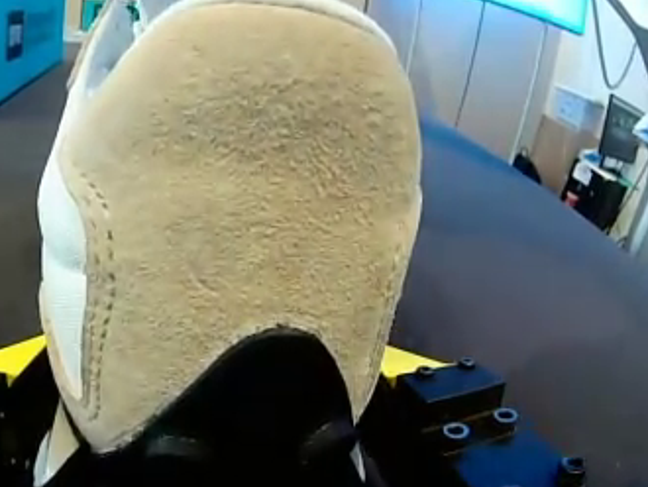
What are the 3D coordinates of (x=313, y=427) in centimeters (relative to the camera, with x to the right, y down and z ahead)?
(0.0, 3.2, 6.8)

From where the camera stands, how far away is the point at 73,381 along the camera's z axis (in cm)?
6.2

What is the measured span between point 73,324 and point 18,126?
330 mm

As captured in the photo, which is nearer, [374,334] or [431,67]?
[374,334]

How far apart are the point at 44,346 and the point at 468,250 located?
264 millimetres

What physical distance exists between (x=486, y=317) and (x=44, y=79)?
0.563 metres

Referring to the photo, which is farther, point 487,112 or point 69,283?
point 487,112

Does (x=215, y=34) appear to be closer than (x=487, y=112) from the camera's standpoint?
Yes

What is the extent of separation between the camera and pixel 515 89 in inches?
97.08

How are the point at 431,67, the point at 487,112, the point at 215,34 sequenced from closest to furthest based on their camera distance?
the point at 215,34 < the point at 431,67 < the point at 487,112

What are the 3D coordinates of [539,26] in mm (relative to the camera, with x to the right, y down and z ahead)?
(1382, -1167, 2001)

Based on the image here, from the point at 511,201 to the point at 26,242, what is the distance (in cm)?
42.2

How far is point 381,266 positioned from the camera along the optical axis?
69mm

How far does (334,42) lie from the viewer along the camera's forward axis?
5.1cm

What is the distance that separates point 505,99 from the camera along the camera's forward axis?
8.186 feet

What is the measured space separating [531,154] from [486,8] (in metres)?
1.162

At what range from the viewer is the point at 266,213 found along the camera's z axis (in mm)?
57

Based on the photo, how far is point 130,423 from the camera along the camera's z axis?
6.1 cm

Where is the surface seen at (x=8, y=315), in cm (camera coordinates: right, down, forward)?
(-11.9, 3.3, 12.6)

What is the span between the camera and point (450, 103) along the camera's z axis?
2442 millimetres

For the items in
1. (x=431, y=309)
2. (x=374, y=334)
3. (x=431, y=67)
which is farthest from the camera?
(x=431, y=67)

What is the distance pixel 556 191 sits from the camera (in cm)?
263.9

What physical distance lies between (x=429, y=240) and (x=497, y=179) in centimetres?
23.6
